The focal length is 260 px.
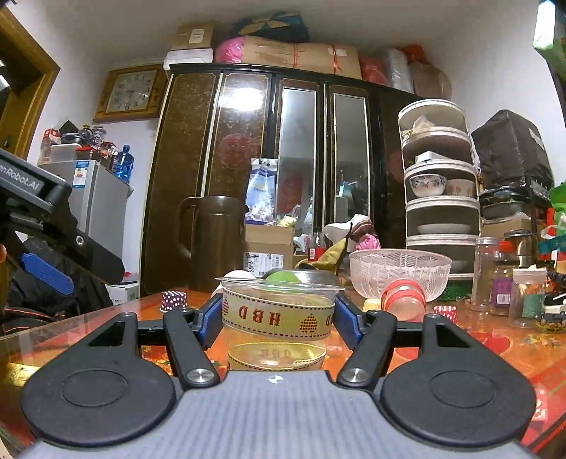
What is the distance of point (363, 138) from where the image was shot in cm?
141.7

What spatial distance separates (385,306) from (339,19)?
196.9 centimetres

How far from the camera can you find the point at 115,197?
1.510m

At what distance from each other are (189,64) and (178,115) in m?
0.382

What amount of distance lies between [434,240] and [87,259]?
692 mm

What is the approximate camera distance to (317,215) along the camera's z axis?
136.6 centimetres

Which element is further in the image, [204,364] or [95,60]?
[95,60]

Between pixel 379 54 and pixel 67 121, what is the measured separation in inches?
93.75

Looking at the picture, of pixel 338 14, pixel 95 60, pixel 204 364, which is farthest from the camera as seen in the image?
pixel 95 60

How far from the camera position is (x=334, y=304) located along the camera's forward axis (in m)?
0.118

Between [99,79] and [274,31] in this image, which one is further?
[99,79]

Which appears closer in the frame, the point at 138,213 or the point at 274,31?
the point at 274,31

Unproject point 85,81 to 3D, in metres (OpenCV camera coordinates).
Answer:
(-1.605, -1.277, 1.443)

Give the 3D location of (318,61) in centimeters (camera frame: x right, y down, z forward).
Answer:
(25.4, -112.2, 141.6)

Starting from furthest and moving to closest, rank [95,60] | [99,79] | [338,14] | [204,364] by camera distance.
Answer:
1. [99,79]
2. [95,60]
3. [338,14]
4. [204,364]

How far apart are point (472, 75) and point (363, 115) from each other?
907 millimetres

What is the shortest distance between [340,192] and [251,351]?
135.2 cm

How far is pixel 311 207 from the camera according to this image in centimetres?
136.4

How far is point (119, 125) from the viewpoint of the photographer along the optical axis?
70.03 inches

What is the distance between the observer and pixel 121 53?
161.2 centimetres

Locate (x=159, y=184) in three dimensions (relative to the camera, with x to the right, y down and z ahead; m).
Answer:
(-0.634, -0.271, 1.276)

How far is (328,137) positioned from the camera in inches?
55.16

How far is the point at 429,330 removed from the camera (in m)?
0.074
